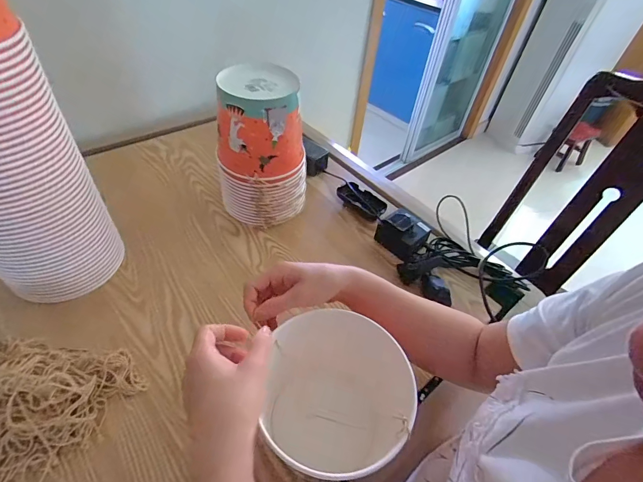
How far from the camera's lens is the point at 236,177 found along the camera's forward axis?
0.589m

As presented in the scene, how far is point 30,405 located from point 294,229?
43.9 centimetres

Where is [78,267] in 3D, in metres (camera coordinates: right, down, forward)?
(-0.359, 0.039, 0.516)

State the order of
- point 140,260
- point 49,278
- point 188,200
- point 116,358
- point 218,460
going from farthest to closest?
1. point 188,200
2. point 140,260
3. point 49,278
4. point 116,358
5. point 218,460

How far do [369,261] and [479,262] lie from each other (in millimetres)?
195

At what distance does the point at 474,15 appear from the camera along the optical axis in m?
1.850

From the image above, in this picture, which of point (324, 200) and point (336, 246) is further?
point (324, 200)

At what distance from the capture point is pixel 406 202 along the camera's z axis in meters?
0.774

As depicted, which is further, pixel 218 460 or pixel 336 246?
pixel 336 246

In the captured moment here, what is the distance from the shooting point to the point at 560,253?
1040 millimetres

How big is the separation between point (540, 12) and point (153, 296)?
2.598 meters

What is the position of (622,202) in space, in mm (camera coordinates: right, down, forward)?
(800, -103, 925)

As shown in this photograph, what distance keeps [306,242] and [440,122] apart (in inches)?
78.17

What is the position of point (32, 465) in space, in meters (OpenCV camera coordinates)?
(-0.310, 0.241, 0.374)

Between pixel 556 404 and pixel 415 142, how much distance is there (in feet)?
7.078

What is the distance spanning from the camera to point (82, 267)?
52.0 centimetres

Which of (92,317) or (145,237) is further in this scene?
(145,237)

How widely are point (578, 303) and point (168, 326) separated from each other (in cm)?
50.5

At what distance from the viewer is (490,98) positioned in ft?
7.795

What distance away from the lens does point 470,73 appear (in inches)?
82.36

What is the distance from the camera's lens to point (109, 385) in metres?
0.436

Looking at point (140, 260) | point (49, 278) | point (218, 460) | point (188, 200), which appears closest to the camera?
point (218, 460)

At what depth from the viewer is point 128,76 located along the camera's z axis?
112.1cm
